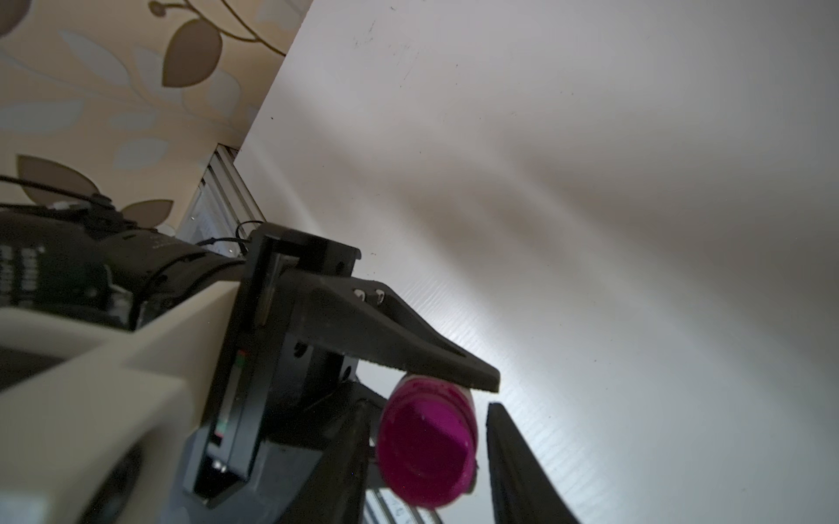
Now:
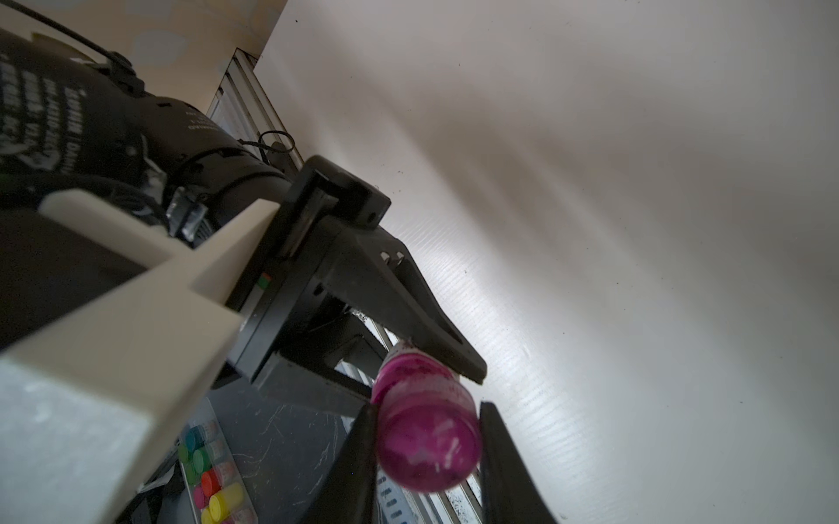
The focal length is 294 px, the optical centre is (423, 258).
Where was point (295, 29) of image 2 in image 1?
[271, 125]
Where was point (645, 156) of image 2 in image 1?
[610, 230]
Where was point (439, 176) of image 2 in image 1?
[415, 257]
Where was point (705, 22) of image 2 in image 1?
[641, 105]
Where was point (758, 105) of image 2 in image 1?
[706, 178]
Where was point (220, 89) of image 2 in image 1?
[203, 181]
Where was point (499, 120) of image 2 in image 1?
[466, 201]
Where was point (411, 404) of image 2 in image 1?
moved
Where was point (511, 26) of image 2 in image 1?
[468, 116]
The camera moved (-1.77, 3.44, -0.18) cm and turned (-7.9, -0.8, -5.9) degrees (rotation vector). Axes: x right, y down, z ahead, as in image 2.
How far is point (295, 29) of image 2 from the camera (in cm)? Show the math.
In image 1: (271, 125)
Lens distortion: small, but non-square pixels can throw off triangulation
Estimated depth ≈ 40.7 cm
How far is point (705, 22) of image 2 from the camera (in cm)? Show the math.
In image 1: (641, 105)
Lens distortion: small, but non-square pixels can throw off triangulation
Estimated depth ≈ 19.7 cm
